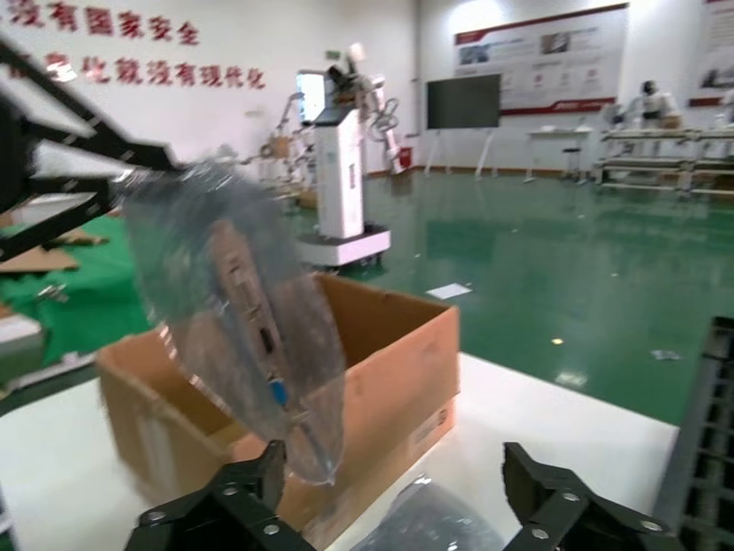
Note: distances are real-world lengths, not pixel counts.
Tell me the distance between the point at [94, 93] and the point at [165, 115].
About 0.83 metres.

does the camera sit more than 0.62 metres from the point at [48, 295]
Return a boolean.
True

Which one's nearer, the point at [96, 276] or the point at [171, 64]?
The point at [96, 276].

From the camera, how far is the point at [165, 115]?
About 5.91 metres.

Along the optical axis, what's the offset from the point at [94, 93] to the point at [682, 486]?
About -5.11 metres.

